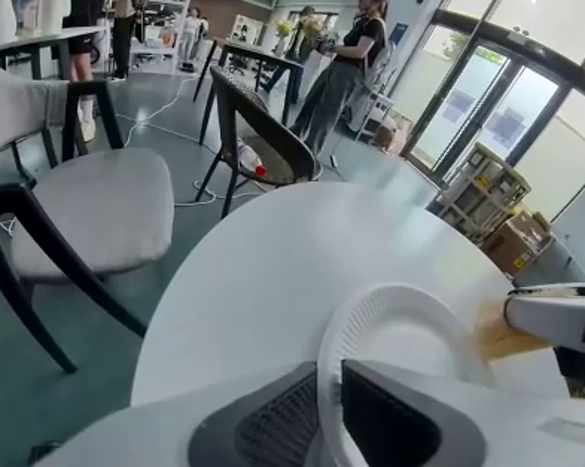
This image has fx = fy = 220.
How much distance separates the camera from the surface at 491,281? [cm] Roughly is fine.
about 25 centimetres

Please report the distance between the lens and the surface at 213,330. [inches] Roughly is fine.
about 4 inches

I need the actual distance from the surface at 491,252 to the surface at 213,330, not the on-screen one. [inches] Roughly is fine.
about 110 inches

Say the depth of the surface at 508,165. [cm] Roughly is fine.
about 138 centimetres

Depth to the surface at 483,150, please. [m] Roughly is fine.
about 1.57 metres

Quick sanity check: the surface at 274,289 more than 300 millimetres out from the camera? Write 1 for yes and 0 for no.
0

